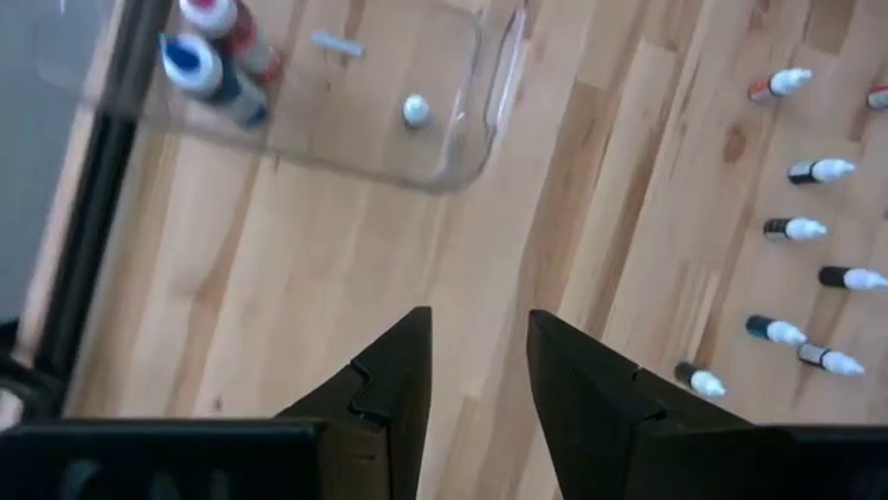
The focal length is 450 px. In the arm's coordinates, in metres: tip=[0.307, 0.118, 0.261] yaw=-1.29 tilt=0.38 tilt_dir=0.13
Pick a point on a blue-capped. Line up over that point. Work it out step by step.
Blue-capped: pixel (188, 59)
Going straight down, the gripper lands at: (442, 286)
Offset right in the picture: about -0.145 m
Offset up in the picture: about 0.130 m
Picture right, in the arm's axes = (cos(yaw), sin(yaw)) = (cos(-1.29), sin(-1.29)) = (0.277, -0.961)
Picture up, in the arm's axes = (-sin(yaw), cos(yaw)) = (0.961, 0.277)
Move = offset right * picture right + offset up * picture up = -0.145 * (0.277, -0.961) + 0.130 * (0.961, 0.277) = (0.085, 0.175) m
Target = tip + move = (0.307, 0.118) + (0.085, 0.175) = (0.392, 0.293) m
Distance to move = sqrt(0.085^2 + 0.175^2) = 0.195 m
Already lined up (within 0.02 m)? 0.195 >= 0.02, so no
